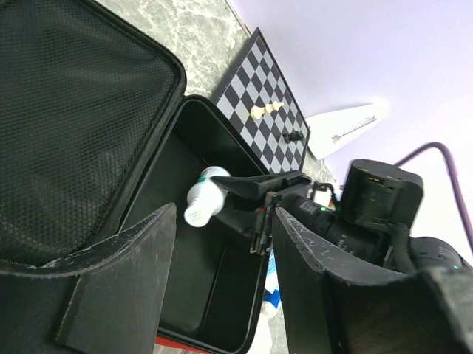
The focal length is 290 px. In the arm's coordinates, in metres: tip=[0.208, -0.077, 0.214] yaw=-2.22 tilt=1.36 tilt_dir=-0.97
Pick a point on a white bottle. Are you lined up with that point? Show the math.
White bottle: pixel (205, 197)
Where the gripper would land if lowered vertically: (104, 227)
Offset right in the picture ~ 0.142 m
Offset up in the picture ~ 0.055 m
Picture right, in the arm's axes = (cos(yaw), sin(yaw)) = (cos(-2.22), sin(-2.22)) = (-0.605, -0.797)
Picture up, in the arm's axes = (-sin(yaw), cos(yaw)) = (0.797, -0.605)
Move = offset right * picture right + offset up * picture up = 0.142 * (-0.605, -0.797) + 0.055 * (0.797, -0.605) = (-0.042, -0.146) m
New position = tip + move = (0.208, -0.077) + (-0.042, -0.146) = (0.166, -0.223) m
Distance to move = sqrt((-0.042)**2 + (-0.146)**2) = 0.152 m
Lined up (within 0.02 m)? 0.152 >= 0.02, so no
